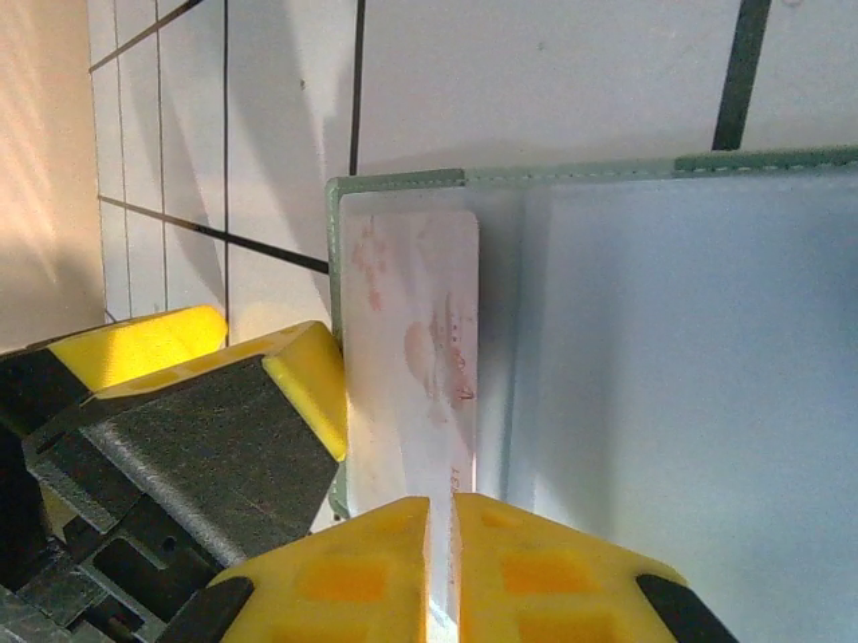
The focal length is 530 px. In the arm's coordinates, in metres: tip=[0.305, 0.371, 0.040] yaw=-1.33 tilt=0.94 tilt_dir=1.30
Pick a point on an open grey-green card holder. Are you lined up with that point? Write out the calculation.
Open grey-green card holder: at (670, 403)
Going straight down, the gripper lands at: (536, 486)
Error right in the picture ≈ 0.028 m
Error up in the picture ≈ 0.022 m
Picture right, in the arm's axes = (cos(yaw), sin(yaw)) = (cos(-1.33), sin(-1.33)) = (0.238, -0.971)
Picture up, in the arm's axes = (-sin(yaw), cos(yaw)) = (0.971, 0.238)
Move = error right × picture right + error up × picture up = 0.028 × (0.238, -0.971) + 0.022 × (0.971, 0.238) = (0.028, -0.022) m
Target = tip + move = (0.305, 0.371) + (0.028, -0.022) = (0.333, 0.349) m
Distance to move = √(0.028² + (-0.022)²) = 0.036 m
Lined up (within 0.02 m)? 0.036 ≥ 0.02, so no
